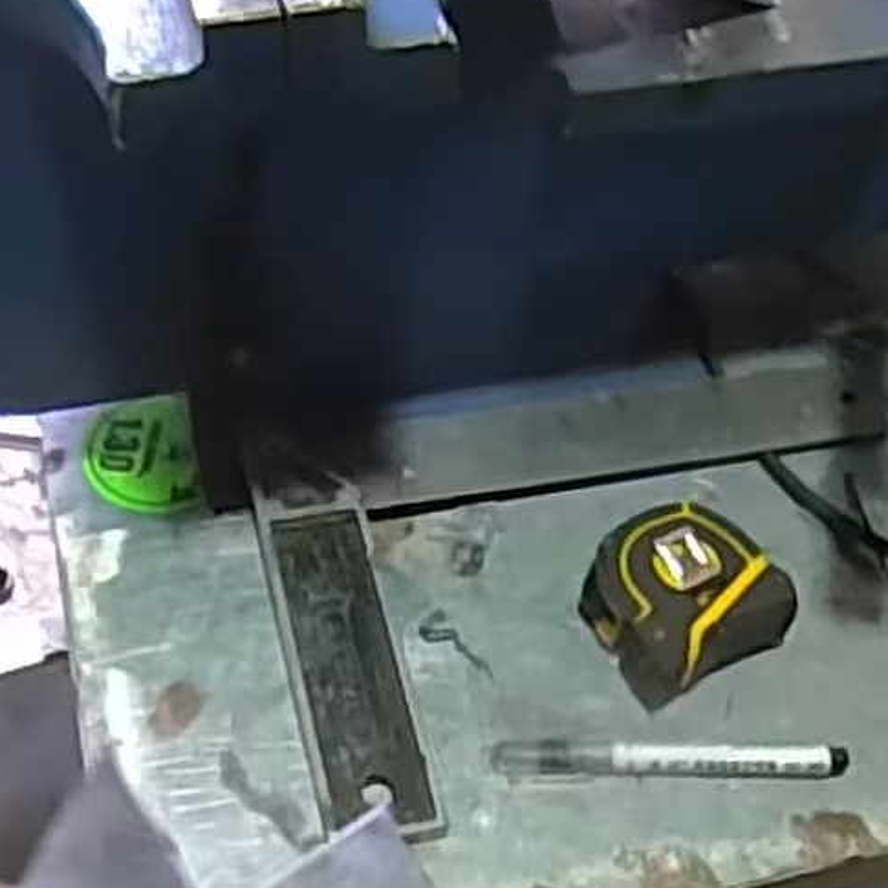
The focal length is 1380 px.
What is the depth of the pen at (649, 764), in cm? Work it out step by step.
Edge pixels: (492, 759), (850, 764)
Actual span across the line of sight ≈ 13.9 cm
Apparent span = √((850 - 492)² + (764 - 759)²) = 358 px
Depth = focal length × actual span / apparent span = 1380 × 13.9 / 358 = 53.6 cm
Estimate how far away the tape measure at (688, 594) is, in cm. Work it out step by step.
Edge pixels: (627, 685), (789, 575)
Actual span across the line of sight ≈ 8.0 cm
Apparent span = √((789 - 627)² + (685 - 575)²) = 196 px
Depth = focal length × actual span / apparent span = 1380 × 8.0 / 196 = 56.3 cm
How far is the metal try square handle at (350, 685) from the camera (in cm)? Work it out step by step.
Edge pixels: (326, 498), (411, 842)
Actual span across the line of sight ≈ 14.0 cm
Apparent span = √((411 - 326)² + (842 - 498)²) = 354 px
Depth = focal length × actual span / apparent span = 1380 × 14.0 / 354 = 54.6 cm
